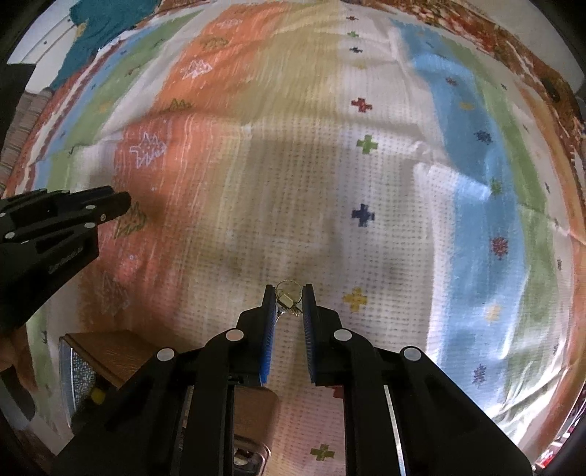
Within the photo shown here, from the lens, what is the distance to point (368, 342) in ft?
0.238

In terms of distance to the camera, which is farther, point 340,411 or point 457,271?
point 457,271

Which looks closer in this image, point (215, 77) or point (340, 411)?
point (340, 411)

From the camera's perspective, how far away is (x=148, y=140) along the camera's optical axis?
163 millimetres

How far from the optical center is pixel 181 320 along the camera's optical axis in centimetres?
13.7

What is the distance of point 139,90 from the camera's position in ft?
0.627

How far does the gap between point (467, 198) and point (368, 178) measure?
0.304ft

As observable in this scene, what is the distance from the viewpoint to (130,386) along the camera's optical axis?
1.77 inches

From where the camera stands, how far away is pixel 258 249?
0.146 meters

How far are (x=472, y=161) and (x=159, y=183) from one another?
27.9 cm

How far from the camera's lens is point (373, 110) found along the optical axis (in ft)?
0.546

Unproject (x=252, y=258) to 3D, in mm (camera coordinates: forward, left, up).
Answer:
(145, 26, -12)

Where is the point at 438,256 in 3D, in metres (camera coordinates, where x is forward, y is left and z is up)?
(0.135, -0.104, -0.012)

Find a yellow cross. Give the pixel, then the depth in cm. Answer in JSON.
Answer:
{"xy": [355, 298], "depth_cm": 13.3}

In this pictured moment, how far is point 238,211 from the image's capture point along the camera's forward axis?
0.502ft

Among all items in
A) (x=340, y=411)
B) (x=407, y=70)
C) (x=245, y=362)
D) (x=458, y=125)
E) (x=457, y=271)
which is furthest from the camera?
(x=407, y=70)

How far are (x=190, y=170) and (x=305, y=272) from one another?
120mm

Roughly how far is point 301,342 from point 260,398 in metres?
0.047

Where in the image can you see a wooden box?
[110,351]
